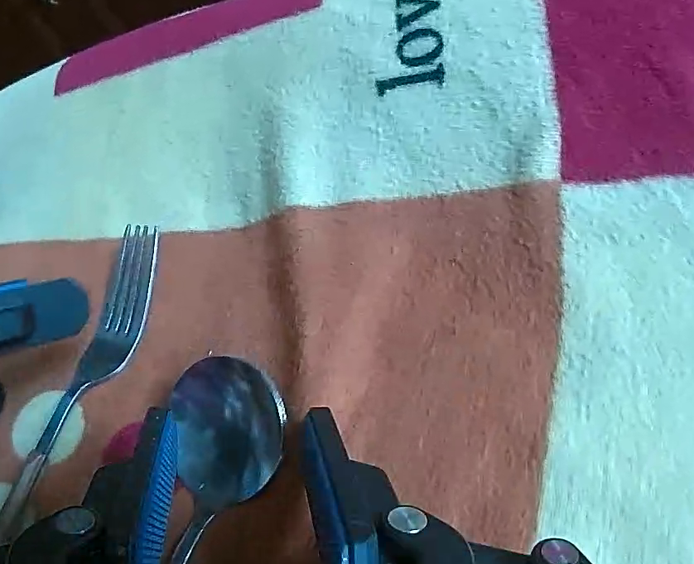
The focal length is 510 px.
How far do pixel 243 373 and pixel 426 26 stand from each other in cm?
13.4

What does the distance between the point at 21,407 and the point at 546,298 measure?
19.6 centimetres

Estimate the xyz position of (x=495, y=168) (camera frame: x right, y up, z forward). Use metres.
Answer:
(0.048, 0.035, 0.155)

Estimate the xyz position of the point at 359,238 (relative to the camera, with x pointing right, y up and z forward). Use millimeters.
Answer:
(4, 14, 165)

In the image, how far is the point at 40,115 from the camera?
241 millimetres

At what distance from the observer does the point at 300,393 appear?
14.4cm

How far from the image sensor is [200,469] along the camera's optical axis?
0.415 ft

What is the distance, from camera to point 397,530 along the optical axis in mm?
80

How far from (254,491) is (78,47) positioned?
79.9cm

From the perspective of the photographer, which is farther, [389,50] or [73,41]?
[73,41]

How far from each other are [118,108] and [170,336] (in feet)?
0.410

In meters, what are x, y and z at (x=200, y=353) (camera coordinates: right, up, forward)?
(-0.048, -0.024, 0.163)

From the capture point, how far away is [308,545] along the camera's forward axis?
0.118m

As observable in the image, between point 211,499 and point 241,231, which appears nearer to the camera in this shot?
point 211,499

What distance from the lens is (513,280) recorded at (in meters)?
0.143

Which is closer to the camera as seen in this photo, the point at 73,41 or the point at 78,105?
the point at 78,105

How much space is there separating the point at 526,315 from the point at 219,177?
0.424ft

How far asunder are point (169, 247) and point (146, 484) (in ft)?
0.424

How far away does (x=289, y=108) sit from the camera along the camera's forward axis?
0.186 m

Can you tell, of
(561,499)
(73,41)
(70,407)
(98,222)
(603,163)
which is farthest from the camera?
(73,41)

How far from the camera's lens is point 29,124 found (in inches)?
9.67

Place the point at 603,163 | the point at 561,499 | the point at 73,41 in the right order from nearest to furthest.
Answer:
the point at 561,499 < the point at 603,163 < the point at 73,41

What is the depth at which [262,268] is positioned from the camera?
0.174 metres
